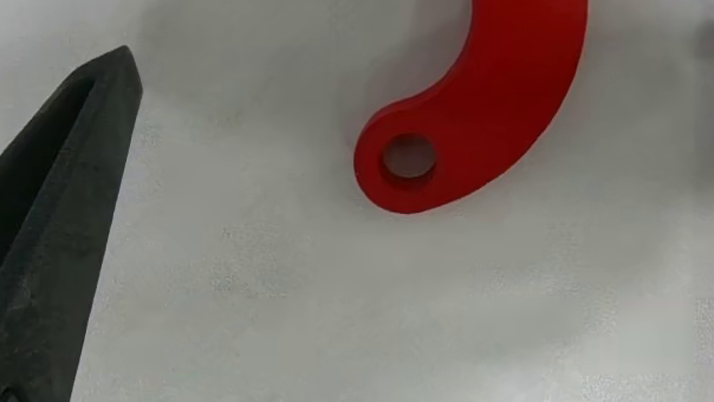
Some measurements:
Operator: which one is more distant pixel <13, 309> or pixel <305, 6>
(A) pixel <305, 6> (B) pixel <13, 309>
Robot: (A)
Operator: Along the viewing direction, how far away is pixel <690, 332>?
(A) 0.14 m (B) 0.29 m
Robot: (A)
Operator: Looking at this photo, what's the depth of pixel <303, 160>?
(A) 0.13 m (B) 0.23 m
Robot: (A)
